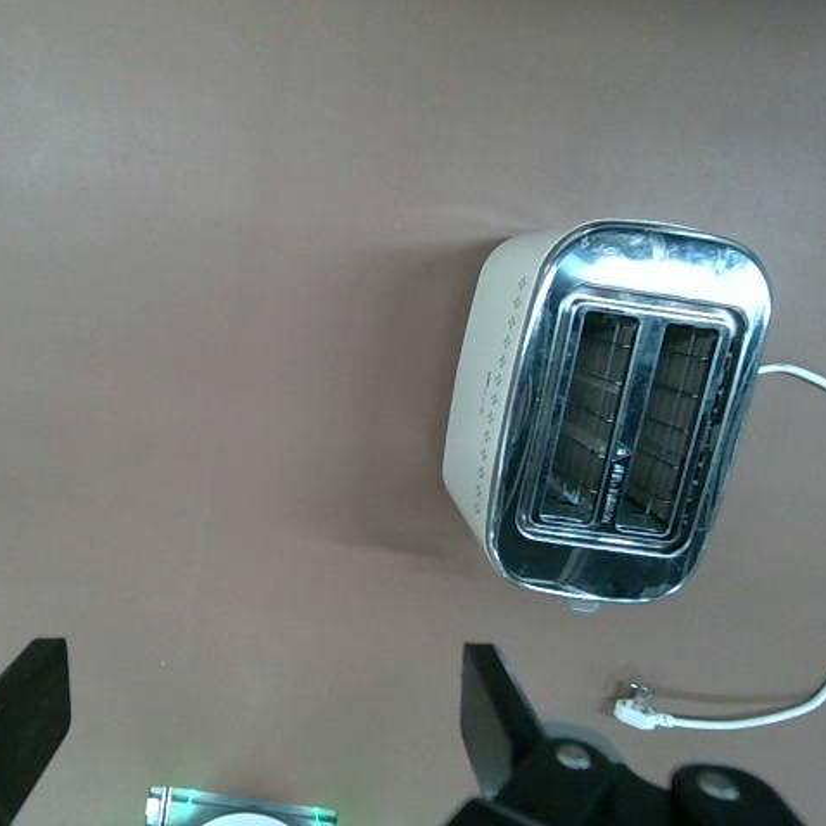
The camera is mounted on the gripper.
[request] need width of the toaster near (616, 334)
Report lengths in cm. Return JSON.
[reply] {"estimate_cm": 20.8}
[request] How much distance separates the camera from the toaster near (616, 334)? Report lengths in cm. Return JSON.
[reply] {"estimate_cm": 43.3}
